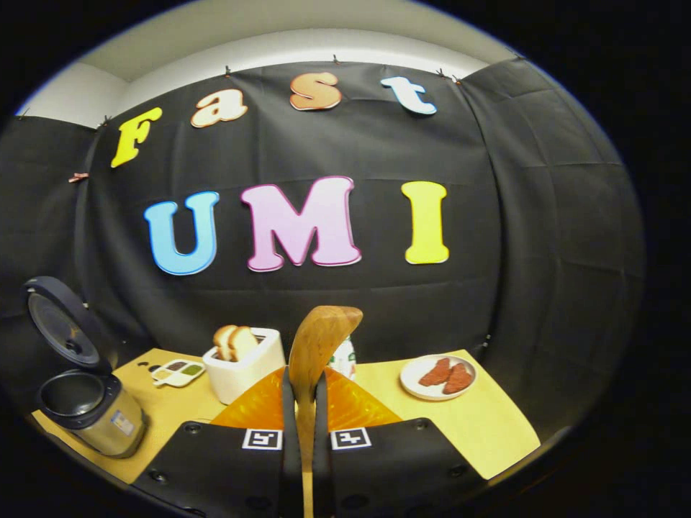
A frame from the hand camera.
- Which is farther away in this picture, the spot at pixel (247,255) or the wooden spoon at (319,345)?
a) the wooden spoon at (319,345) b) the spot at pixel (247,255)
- b
